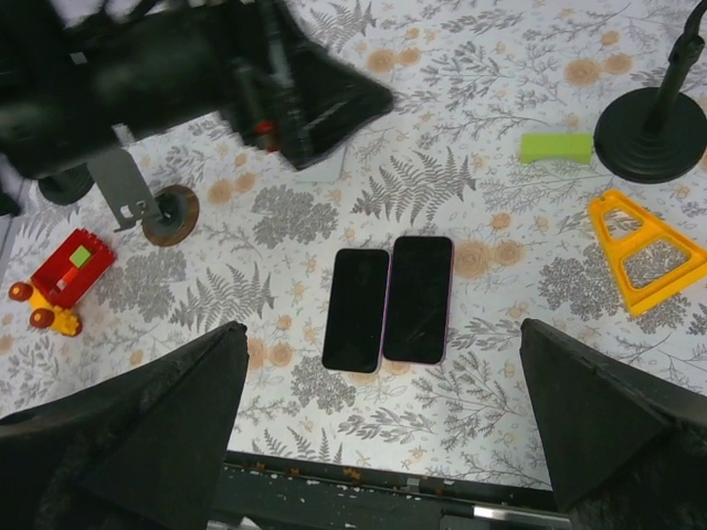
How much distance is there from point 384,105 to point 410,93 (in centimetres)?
35.8

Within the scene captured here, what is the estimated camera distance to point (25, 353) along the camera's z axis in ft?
2.379

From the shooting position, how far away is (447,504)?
1.557ft

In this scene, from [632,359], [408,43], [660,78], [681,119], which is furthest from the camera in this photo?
[408,43]

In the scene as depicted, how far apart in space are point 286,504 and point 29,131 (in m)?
0.449

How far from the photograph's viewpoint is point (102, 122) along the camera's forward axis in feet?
0.811

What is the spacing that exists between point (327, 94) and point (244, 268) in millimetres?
401

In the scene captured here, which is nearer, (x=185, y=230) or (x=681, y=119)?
(x=681, y=119)

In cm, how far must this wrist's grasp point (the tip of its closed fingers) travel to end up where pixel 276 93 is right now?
15.6

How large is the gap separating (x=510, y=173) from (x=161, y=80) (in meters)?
0.412

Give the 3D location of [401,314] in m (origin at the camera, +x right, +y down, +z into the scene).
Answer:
(0.055, 0.056, 0.537)

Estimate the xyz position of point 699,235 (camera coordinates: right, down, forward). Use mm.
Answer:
(354, -30, 462)

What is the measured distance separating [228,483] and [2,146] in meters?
0.451

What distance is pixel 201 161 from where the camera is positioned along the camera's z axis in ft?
2.346

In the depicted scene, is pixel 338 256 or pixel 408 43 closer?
pixel 338 256

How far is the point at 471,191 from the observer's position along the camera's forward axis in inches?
22.04

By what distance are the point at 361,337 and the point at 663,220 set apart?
1.140ft

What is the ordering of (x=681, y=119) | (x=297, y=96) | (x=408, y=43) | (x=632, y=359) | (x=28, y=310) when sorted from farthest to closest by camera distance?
(x=28, y=310)
(x=408, y=43)
(x=681, y=119)
(x=632, y=359)
(x=297, y=96)

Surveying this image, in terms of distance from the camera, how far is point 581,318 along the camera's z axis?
47.9 centimetres

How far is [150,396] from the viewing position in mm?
91

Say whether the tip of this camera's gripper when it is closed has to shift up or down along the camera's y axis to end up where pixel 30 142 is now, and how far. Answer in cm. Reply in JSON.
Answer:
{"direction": "up", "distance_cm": 7.8}

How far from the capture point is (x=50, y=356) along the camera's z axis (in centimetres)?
70.8

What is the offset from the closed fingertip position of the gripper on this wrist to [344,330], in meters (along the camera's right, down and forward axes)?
(-0.019, 0.056, 0.408)

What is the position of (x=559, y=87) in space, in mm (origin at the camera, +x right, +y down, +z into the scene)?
(248, -213, 558)

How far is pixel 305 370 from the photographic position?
0.568 m

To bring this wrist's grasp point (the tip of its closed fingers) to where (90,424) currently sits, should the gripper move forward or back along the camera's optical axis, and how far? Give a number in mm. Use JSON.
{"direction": "back", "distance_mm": 75}

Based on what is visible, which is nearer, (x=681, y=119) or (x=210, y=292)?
(x=681, y=119)
